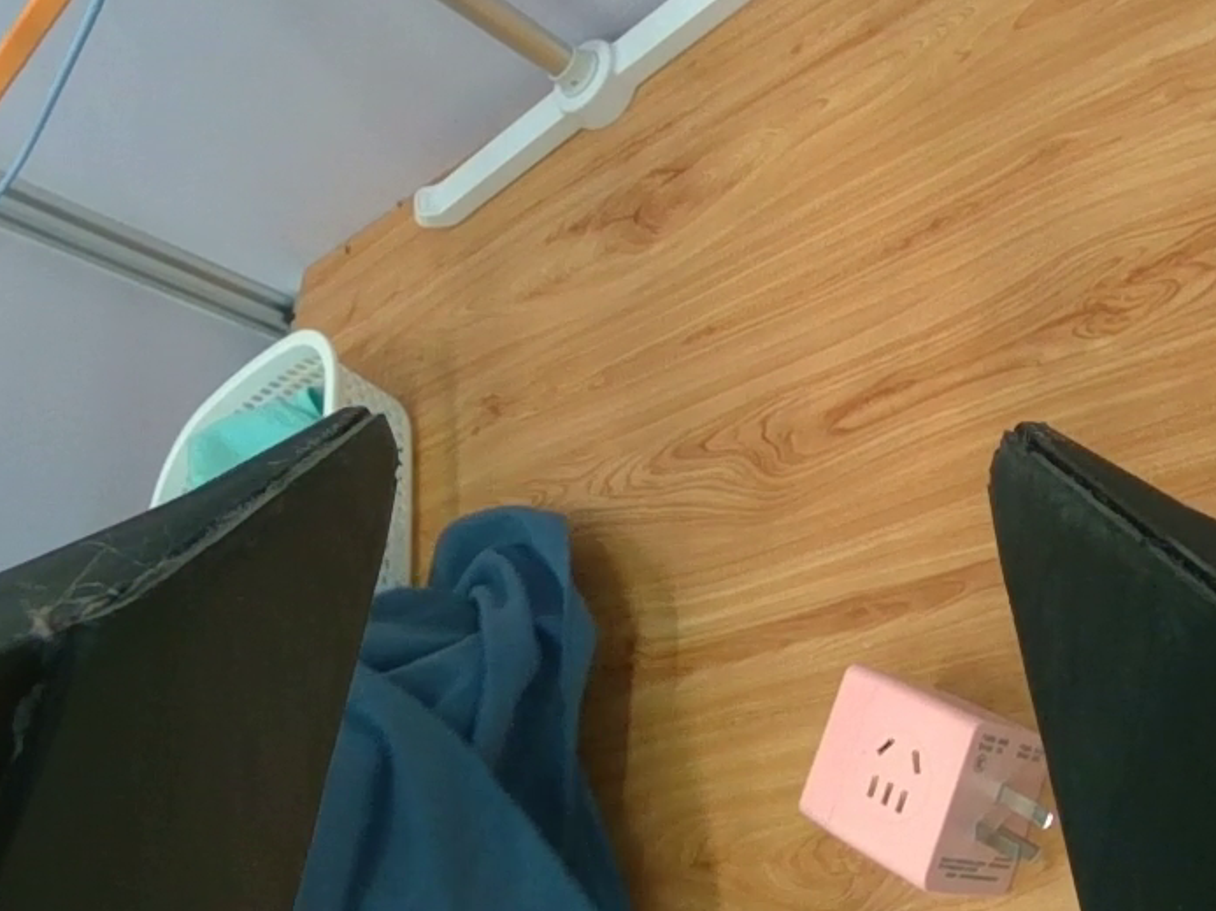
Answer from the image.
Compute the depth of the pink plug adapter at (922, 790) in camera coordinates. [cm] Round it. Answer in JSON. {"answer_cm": 38}
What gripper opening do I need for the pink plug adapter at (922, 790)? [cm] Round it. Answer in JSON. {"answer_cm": 8}
